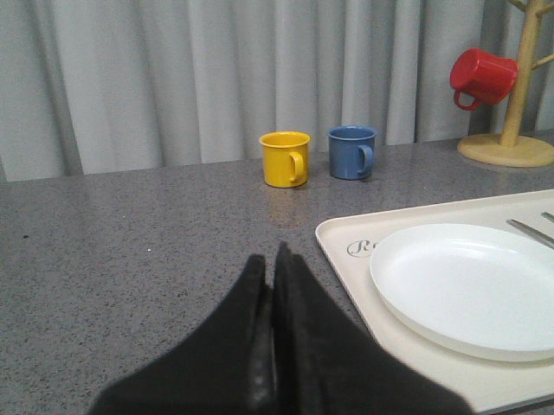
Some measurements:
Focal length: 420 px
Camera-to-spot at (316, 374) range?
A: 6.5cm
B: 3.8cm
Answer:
A
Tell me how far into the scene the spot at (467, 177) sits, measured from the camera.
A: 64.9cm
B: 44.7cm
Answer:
A
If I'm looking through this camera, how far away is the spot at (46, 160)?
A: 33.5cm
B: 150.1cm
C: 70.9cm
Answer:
C
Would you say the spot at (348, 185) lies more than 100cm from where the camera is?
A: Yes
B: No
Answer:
B
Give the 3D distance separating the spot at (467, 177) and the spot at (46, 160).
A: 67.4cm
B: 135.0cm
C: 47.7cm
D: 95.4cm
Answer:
A
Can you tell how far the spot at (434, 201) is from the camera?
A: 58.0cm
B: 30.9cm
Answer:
A
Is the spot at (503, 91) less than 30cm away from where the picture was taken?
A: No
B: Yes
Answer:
A
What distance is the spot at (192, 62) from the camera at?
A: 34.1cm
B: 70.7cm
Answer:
B
